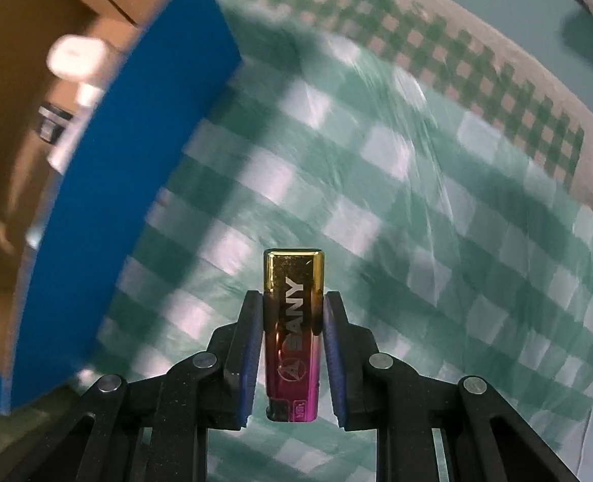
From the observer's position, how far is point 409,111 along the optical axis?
0.666ft

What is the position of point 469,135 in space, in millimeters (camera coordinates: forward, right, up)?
(200, 131, 77)

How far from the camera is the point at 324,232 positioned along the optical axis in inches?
8.33

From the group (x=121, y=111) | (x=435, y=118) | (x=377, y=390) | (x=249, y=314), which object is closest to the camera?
(x=377, y=390)

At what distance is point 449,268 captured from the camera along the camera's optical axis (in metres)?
0.206

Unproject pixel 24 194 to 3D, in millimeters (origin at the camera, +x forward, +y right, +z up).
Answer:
(231, -280, 43)

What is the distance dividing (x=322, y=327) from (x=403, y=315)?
122 millimetres

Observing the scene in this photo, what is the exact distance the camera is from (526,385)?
0.204 m

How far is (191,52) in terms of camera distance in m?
0.145

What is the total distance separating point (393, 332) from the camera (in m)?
0.211

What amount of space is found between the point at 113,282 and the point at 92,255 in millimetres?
54

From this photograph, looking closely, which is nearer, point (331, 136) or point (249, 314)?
point (249, 314)

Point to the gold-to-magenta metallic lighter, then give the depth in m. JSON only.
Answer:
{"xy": [293, 326], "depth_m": 0.112}

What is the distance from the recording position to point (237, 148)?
213mm

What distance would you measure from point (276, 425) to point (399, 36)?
0.665 meters

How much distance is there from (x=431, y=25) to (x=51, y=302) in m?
0.736

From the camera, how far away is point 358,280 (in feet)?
0.694

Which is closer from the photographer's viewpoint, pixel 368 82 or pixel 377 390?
pixel 377 390
